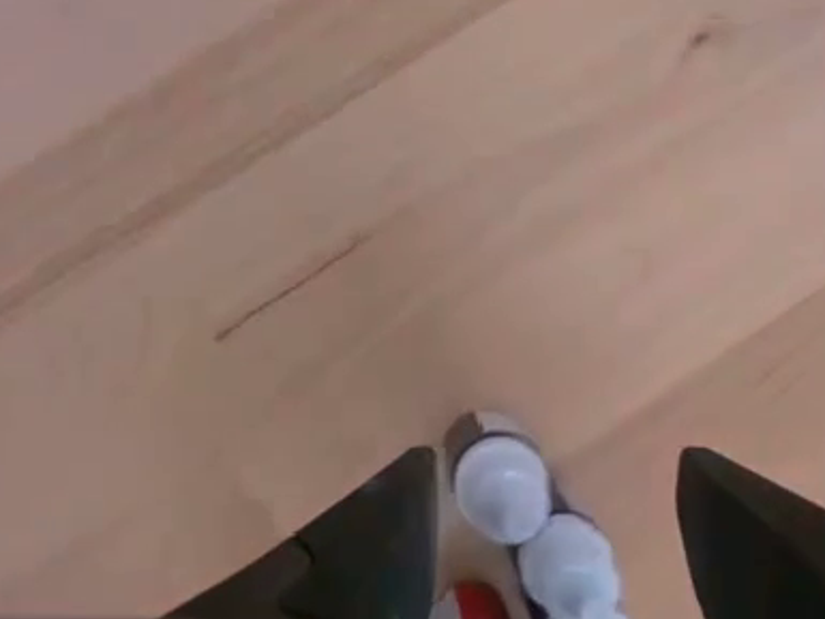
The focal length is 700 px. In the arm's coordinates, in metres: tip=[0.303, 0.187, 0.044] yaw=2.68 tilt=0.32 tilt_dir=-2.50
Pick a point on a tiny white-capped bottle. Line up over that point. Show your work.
Tiny white-capped bottle: at (496, 467)
Where the gripper would land: (517, 460)
Offset right in the image: about -0.004 m
Offset up in the image: about -0.002 m
Image right, in the arm's axes = (cos(yaw), sin(yaw)) = (cos(2.68), sin(2.68)) = (-0.895, 0.445)
Image up, in the arm's axes = (-sin(yaw), cos(yaw)) = (-0.445, -0.895)
Move = offset right * image right + offset up * image up = -0.004 * (-0.895, 0.445) + (-0.002) * (-0.445, -0.895) = (0.004, 0.000) m
Target = tip + move = (0.303, 0.187) + (0.004, 0.000) = (0.307, 0.187) m
Length of the move = sqrt(0.004^2 + 0.000^2) = 0.004 m
Already lined up (within 0.02 m)? 0.004 < 0.02, so yes
